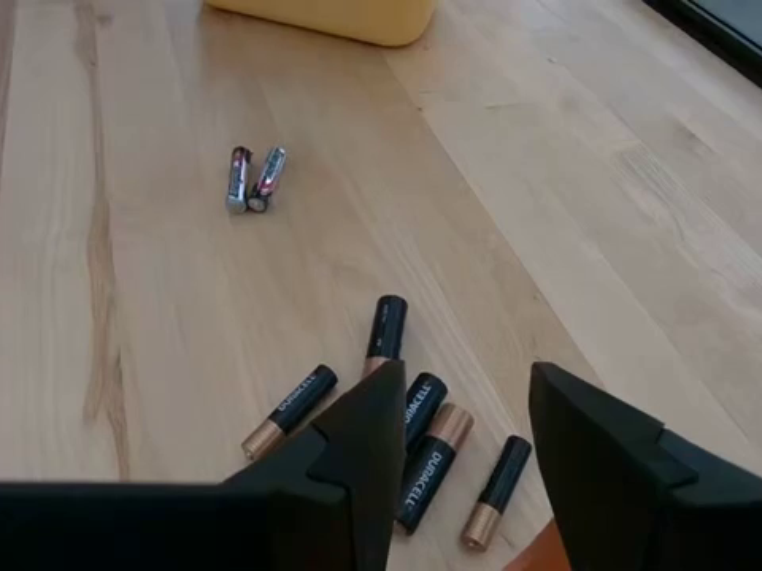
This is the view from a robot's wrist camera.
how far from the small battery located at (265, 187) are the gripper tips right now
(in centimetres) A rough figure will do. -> 19
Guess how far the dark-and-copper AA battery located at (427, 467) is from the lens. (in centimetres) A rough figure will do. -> 18
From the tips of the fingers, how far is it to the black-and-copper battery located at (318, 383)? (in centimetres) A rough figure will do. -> 10
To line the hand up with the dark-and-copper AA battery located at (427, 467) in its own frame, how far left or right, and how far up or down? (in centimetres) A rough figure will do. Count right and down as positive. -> [-1, 7]
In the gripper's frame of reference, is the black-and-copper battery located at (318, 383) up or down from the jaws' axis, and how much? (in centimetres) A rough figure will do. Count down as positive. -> 5
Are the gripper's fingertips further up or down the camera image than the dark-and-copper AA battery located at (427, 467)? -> up
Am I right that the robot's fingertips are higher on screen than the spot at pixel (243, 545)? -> yes
